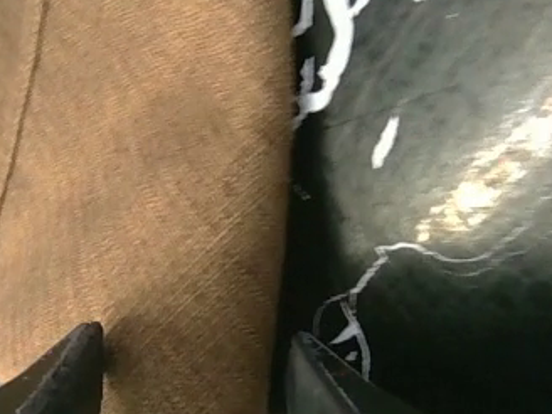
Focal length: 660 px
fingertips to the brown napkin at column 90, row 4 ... 3.7 in
